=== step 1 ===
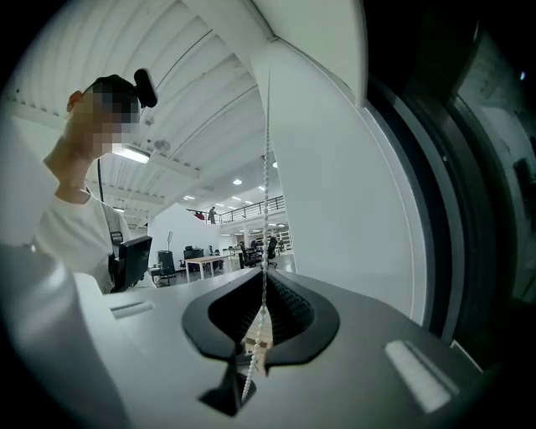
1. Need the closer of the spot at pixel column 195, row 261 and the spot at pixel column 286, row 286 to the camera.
The spot at pixel column 286, row 286.
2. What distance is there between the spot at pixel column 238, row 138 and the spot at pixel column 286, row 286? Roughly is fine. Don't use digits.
One hundred ninety-nine centimetres.
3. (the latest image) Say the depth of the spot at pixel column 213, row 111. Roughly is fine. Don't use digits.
One hundred seventeen centimetres.
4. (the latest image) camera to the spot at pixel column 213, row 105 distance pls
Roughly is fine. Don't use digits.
One hundred ten centimetres.
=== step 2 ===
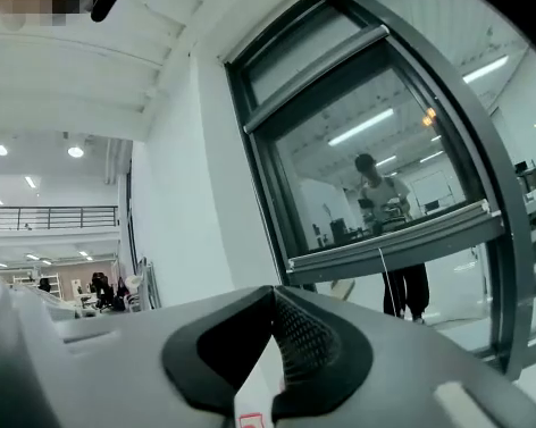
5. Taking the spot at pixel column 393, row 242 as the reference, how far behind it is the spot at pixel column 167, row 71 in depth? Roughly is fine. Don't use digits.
Fifty-two centimetres.
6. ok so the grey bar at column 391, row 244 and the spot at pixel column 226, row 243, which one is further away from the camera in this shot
The spot at pixel column 226, row 243.
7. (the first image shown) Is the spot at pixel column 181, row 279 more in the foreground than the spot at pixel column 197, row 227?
Yes.
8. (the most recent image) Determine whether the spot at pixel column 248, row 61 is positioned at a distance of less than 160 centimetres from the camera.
Yes.
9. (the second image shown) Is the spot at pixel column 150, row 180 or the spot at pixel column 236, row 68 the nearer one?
The spot at pixel column 236, row 68.
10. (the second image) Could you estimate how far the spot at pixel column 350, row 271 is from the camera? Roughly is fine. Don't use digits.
Fifty-four centimetres.
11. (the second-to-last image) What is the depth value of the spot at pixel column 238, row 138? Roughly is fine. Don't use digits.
One hundred sixty-seven centimetres.
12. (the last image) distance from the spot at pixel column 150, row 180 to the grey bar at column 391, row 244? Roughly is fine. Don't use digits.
One hundred sixty-seven centimetres.
